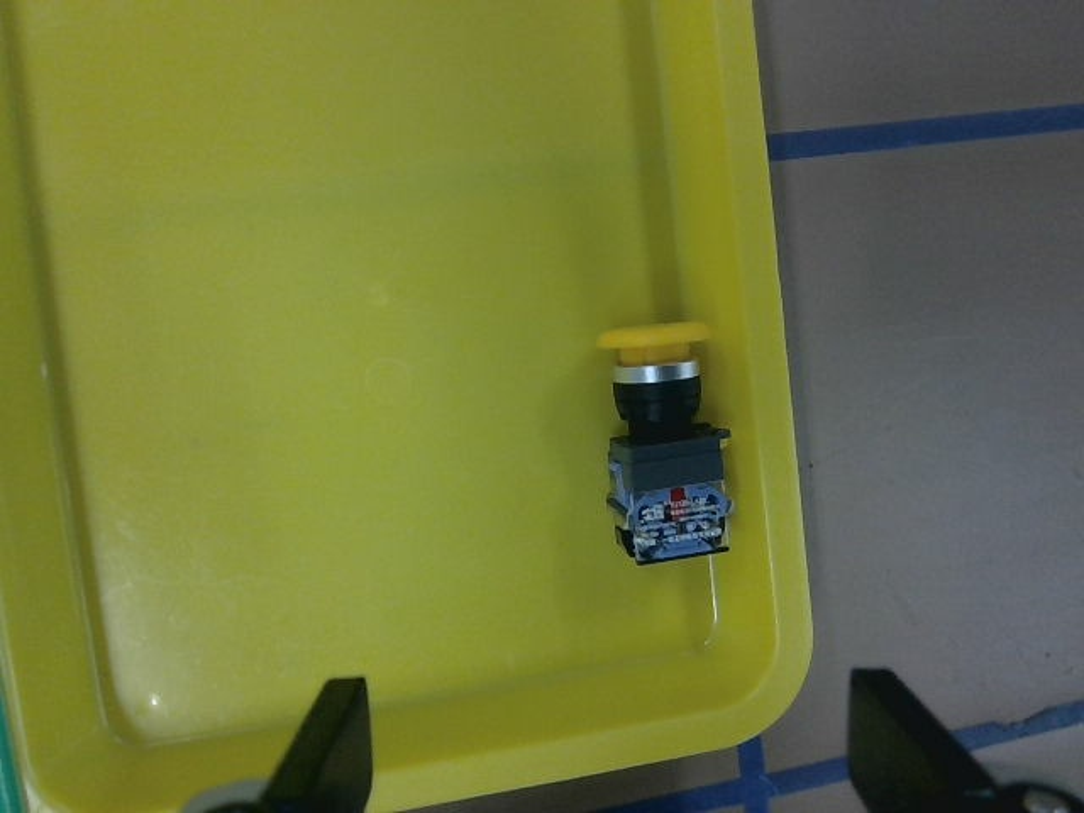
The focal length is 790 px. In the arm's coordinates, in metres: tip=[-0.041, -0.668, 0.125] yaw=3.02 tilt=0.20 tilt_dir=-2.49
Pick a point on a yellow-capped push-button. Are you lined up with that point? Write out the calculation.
Yellow-capped push-button: pixel (666, 451)
Spot straight below the gripper: (532, 578)
Offset right in the image ~ 0.041 m
Offset up in the image ~ 0.045 m
Image right, in the arm's axes = (cos(yaw), sin(yaw)) = (cos(3.02), sin(3.02)) = (-0.993, 0.121)
Image up, in the arm's axes = (-sin(yaw), cos(yaw)) = (-0.121, -0.993)
Move = offset right * image right + offset up * image up = 0.041 * (-0.993, 0.121) + 0.045 * (-0.121, -0.993) = (-0.046, -0.040) m
Goal = tip + move = (-0.041, -0.668) + (-0.046, -0.040) = (-0.087, -0.708) m
Length of the move = sqrt((-0.046)**2 + (-0.040)**2) = 0.061 m
Lined up (within 0.02 m)? 0.061 >= 0.02, so no
